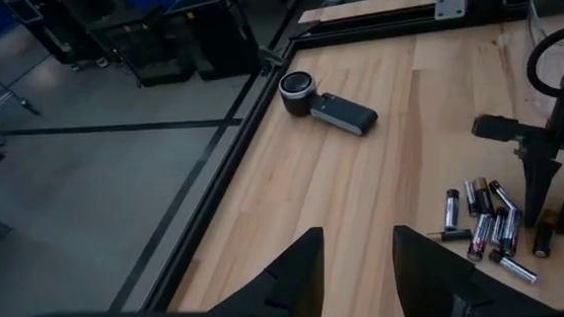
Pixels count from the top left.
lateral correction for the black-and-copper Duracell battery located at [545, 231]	right
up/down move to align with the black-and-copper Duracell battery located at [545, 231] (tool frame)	down 9.4 cm
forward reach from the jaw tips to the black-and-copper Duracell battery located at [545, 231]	18.5 cm
